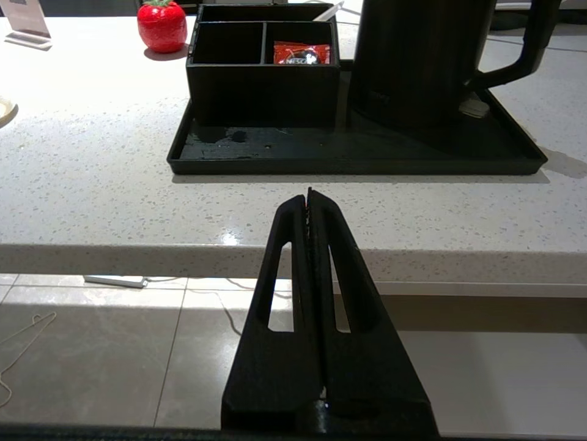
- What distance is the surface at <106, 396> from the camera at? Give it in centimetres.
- 102.8 centimetres
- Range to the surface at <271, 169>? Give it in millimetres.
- 360 millimetres
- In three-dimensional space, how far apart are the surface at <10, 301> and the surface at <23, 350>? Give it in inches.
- 8.1 inches
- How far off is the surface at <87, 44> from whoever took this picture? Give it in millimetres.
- 591 millimetres
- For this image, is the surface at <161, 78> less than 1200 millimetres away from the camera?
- yes
